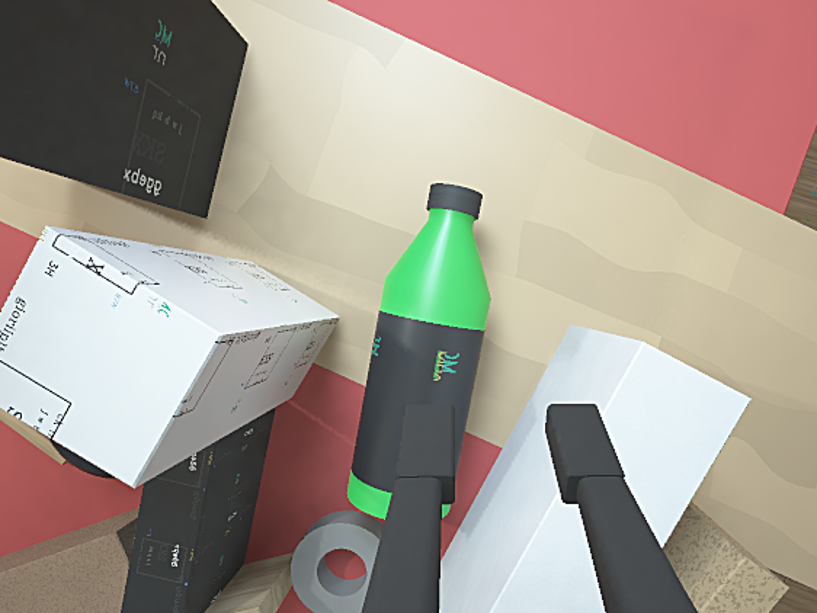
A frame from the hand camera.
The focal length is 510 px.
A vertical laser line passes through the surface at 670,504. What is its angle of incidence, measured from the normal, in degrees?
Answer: 0°
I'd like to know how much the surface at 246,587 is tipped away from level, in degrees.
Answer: 90°
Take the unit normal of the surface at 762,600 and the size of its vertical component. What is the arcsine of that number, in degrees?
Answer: 90°
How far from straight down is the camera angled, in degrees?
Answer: 6°
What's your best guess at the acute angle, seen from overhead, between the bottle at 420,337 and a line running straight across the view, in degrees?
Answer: 79°
